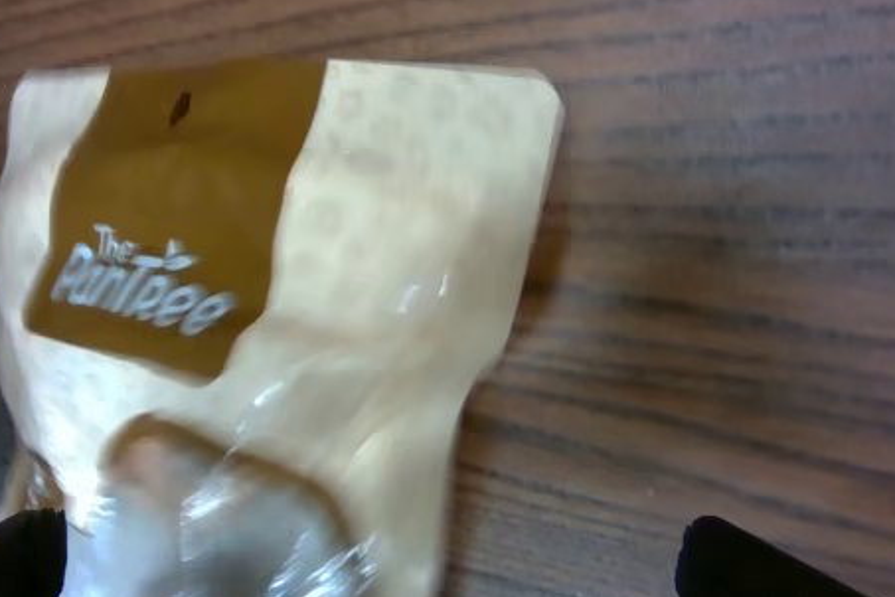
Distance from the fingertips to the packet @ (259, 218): 6.5 centimetres.
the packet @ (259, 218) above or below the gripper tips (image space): Above.
